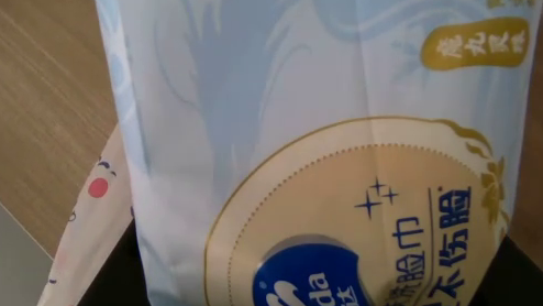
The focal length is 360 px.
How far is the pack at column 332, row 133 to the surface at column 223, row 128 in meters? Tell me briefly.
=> approx 0.018 m
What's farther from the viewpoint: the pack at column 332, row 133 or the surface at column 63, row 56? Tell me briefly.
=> The surface at column 63, row 56, I'd say.
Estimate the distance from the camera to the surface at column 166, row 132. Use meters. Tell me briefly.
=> Roughly 0.060 m from the viewpoint.
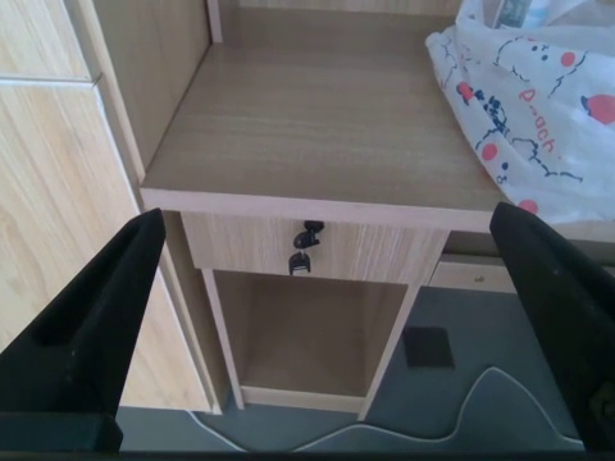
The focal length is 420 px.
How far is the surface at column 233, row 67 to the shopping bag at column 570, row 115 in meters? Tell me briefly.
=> approx 0.412 m
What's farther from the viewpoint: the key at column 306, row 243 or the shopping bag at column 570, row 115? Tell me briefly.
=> The key, I'd say.
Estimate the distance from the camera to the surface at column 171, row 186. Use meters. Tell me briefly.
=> Roughly 0.419 m from the viewpoint.
